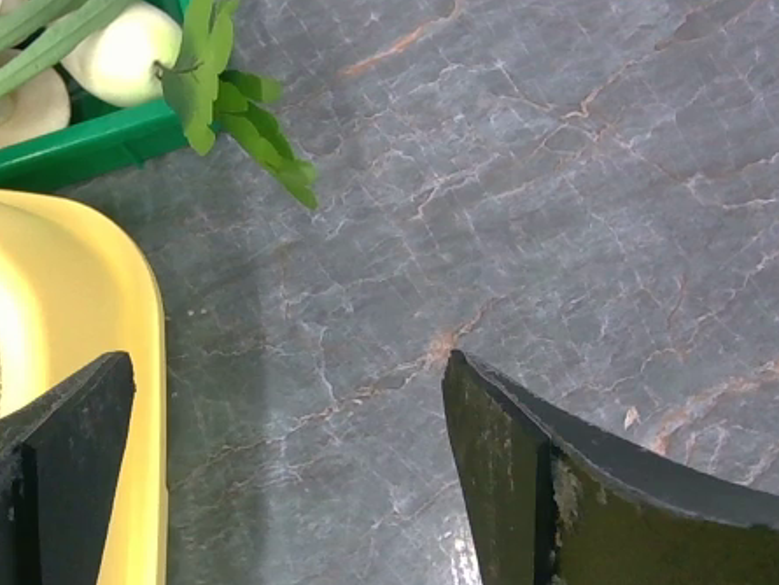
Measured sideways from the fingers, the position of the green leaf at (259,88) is 0.4 in to the left.
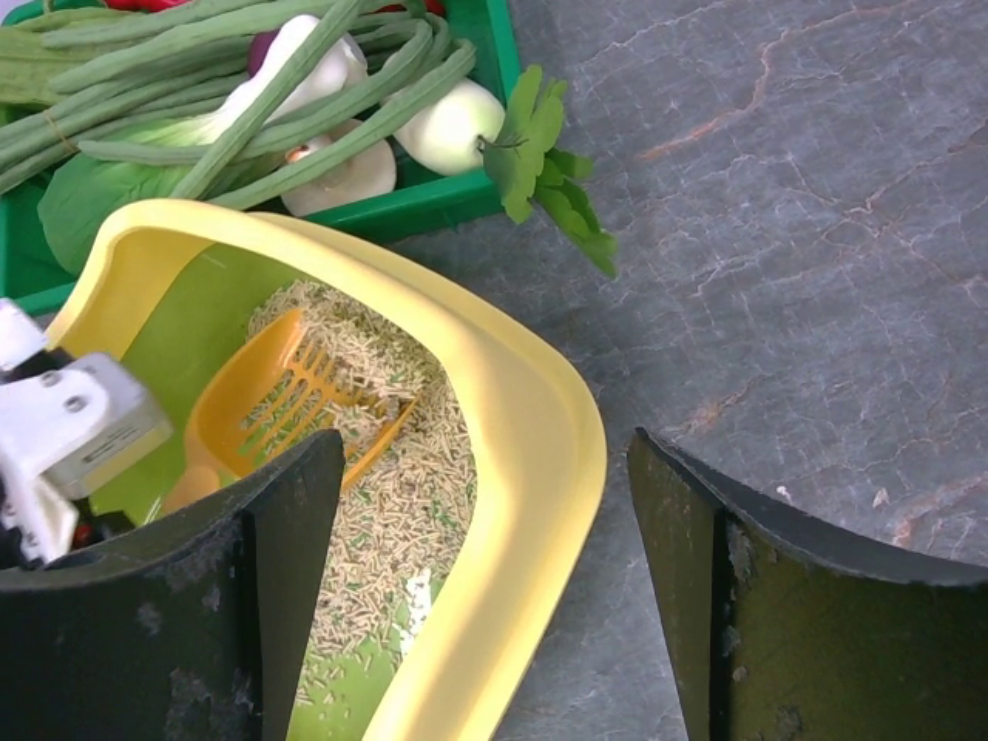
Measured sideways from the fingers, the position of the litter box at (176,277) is 6.7 in to the left.
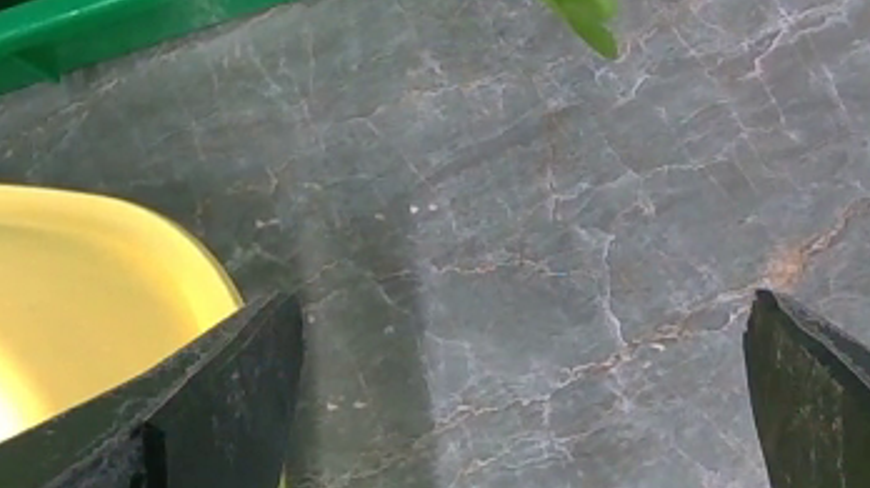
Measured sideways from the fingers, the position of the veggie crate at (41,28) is 6.5 in to the left.
